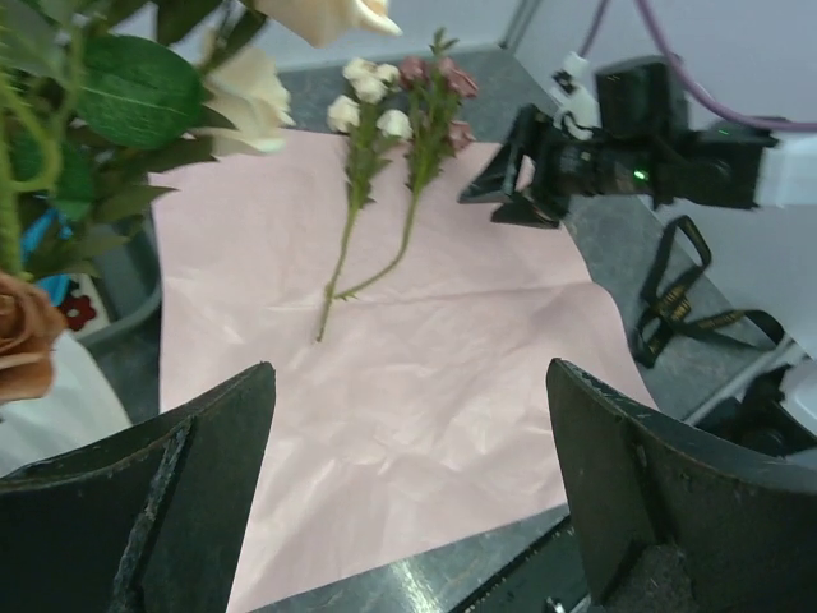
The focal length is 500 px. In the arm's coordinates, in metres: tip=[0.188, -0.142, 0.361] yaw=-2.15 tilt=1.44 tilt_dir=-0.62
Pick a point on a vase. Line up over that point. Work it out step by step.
Vase: pixel (81, 411)
Going straight down, the gripper lands at: (298, 532)
Gap right in the image ≈ -0.144 m
Gap up in the image ≈ 0.037 m
Image right, in the arm's axes = (cos(yaw), sin(yaw)) = (cos(-2.15), sin(-2.15)) = (-0.547, -0.837)
Image up, in the arm's axes = (-sin(yaw), cos(yaw)) = (0.837, -0.547)
Move = gap right * image right + gap up * image up = -0.144 * (-0.547, -0.837) + 0.037 * (0.837, -0.547) = (0.110, 0.100) m
New position = tip + move = (0.188, -0.142) + (0.110, 0.100) = (0.298, -0.042) m
Length of the move = sqrt(0.110^2 + 0.100^2) = 0.149 m
Already lined up (within 0.02 m)? 0.149 >= 0.02, so no
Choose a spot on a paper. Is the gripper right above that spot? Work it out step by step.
Paper: pixel (410, 447)
Going straight down, the gripper lands at: (298, 532)
Gap right in the image ≈ 0.104 m
Gap up in the image ≈ 0.085 m
Image right, in the arm's axes = (cos(yaw), sin(yaw)) = (cos(-2.15), sin(-2.15)) = (-0.547, -0.837)
Image up, in the arm's axes = (-sin(yaw), cos(yaw)) = (0.837, -0.547)
Move = gap right * image right + gap up * image up = 0.104 * (-0.547, -0.837) + 0.085 * (0.837, -0.547) = (0.014, -0.134) m
New position = tip + move = (0.188, -0.142) + (0.014, -0.134) = (0.202, -0.276) m
Length of the move = sqrt(0.014^2 + (-0.134)^2) = 0.135 m
Lined up (within 0.02 m)? 0.135 >= 0.02, so no
